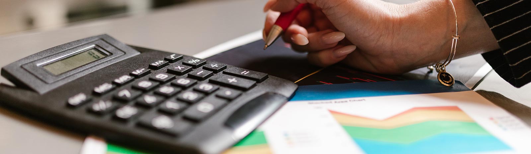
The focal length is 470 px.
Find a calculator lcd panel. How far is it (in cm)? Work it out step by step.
Pixel: (74, 61)
Edges: (44, 68), (105, 53)
Apparent size = √((105 − 44)² + (68 − 53)²) = 63 px
Real size ≈ 3.6 cm
Depth = focal length × real size / apparent size = 470 × 3.6 / 63 = 26.9 cm
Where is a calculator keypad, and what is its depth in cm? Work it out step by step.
Pixel: (170, 93)
Edges: (68, 105), (265, 77)
Apparent size = √((265 − 68)² + (105 − 77)²) = 199 px
Real size ≈ 9.8 cm
Depth = focal length × real size / apparent size = 470 × 9.8 / 199 = 23.1 cm
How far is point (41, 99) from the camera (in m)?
0.226
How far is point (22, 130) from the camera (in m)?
0.224
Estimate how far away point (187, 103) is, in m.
0.219
